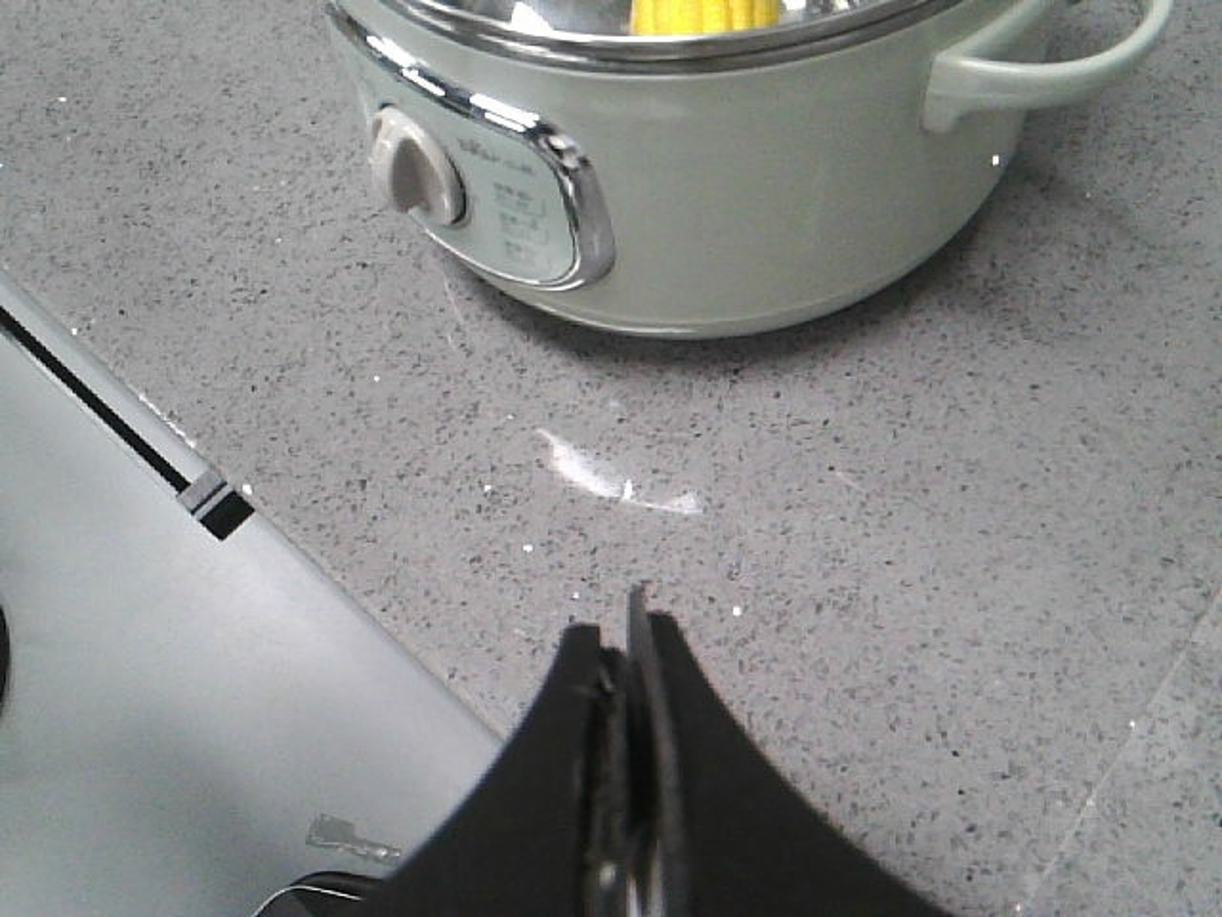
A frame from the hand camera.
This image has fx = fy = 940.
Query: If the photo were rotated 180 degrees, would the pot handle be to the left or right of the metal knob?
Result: left
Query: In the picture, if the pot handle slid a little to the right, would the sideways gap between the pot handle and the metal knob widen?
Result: yes
